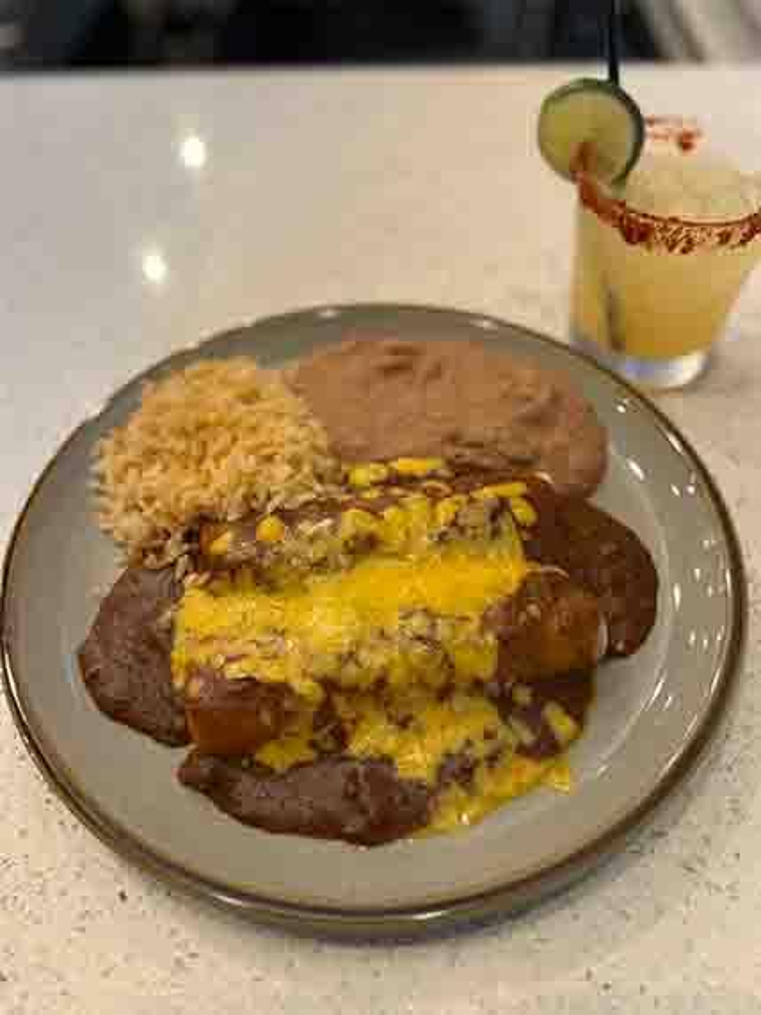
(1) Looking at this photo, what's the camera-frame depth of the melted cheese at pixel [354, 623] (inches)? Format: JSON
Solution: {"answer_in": 21}
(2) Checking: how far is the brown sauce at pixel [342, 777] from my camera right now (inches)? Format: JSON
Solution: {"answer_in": 21}
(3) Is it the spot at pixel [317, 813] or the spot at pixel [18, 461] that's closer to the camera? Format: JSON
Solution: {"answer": "spot at pixel [317, 813]"}
